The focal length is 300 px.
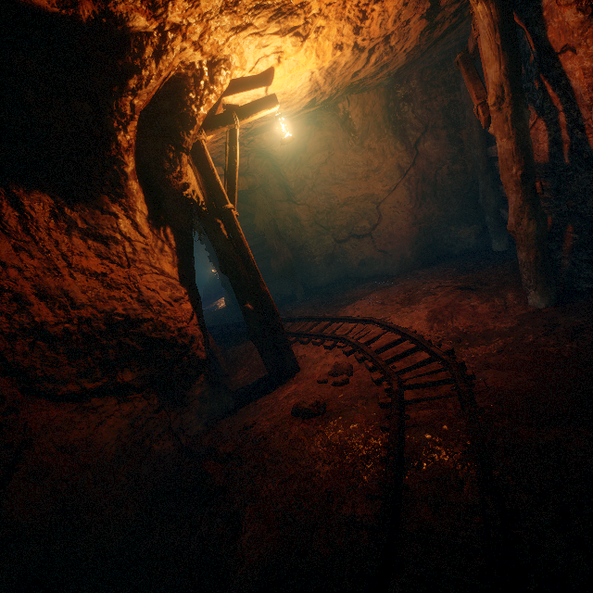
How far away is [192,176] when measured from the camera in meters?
4.23

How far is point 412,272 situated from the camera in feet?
25.6

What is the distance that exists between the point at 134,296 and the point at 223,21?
3.09 meters

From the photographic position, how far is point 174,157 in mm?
3947

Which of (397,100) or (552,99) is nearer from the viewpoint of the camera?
(552,99)

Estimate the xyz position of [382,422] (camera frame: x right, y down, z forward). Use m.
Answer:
(0.95, 1.40, 3.28)

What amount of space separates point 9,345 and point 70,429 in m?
1.02

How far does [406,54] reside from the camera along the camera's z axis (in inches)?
215

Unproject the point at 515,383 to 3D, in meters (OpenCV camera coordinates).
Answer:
(2.33, 0.92, 3.15)

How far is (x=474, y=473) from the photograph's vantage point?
238cm

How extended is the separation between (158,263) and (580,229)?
582 centimetres

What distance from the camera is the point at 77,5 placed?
218cm

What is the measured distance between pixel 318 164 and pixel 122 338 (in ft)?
22.9

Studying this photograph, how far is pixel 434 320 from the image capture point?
16.4 ft

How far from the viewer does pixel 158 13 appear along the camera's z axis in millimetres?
2473

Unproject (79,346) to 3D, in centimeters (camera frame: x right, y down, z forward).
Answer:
(-228, 52, 311)

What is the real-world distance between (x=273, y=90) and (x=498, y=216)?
227 inches

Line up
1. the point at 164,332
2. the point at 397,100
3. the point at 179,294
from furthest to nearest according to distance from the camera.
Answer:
the point at 397,100 → the point at 179,294 → the point at 164,332

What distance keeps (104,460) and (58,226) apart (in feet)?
8.28

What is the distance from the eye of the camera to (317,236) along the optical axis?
9422 mm

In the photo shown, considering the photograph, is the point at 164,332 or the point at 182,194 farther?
the point at 182,194

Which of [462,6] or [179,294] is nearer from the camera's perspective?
[179,294]

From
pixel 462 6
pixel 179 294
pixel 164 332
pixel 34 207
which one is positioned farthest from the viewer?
pixel 462 6
